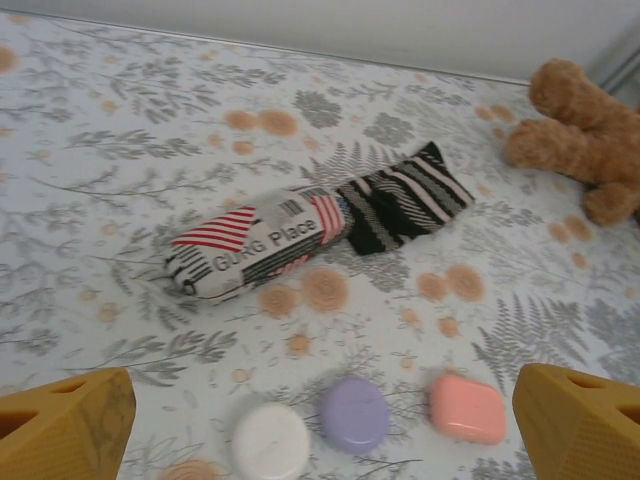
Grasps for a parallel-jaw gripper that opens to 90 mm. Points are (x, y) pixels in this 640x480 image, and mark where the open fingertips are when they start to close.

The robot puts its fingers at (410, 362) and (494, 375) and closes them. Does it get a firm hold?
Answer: No

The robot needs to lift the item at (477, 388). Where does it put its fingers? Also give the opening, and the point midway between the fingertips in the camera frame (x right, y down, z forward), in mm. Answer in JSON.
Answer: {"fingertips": [[460, 369], [464, 457]], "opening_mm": 66, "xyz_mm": [114, 133, 304]}

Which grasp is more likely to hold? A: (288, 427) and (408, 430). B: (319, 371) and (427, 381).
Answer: A

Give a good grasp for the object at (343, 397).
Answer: [[331, 367], [370, 469]]

